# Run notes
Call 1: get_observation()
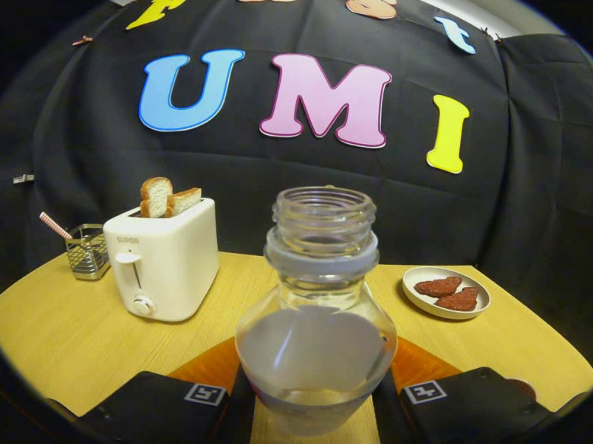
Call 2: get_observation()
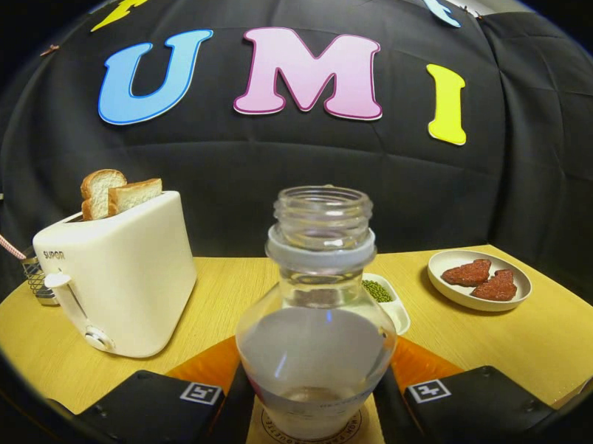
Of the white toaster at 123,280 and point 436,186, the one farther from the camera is point 436,186.
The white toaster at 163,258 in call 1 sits 25.0 centimeters from the camera.
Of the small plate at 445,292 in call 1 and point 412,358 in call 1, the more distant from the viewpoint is the small plate at 445,292 in call 1.
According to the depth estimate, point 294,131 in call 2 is 49.9 centimeters from the camera.
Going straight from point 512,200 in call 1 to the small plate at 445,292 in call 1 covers 68.1 centimeters.
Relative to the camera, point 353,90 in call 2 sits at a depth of 48.8 centimeters.
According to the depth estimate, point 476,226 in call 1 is 73.8 centimeters from the camera.
